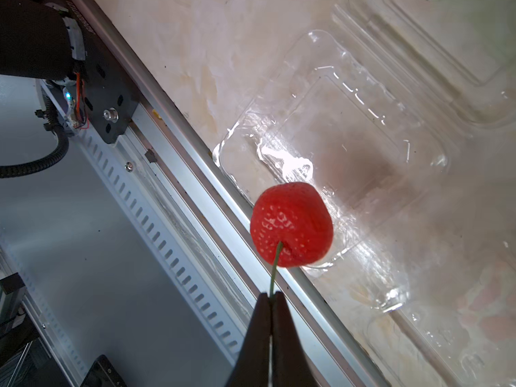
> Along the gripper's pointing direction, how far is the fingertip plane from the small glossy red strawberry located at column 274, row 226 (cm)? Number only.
2.4
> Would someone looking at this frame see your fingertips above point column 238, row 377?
Yes.
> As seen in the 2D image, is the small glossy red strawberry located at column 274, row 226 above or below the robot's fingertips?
Above.
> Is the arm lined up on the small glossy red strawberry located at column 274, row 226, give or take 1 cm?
No.
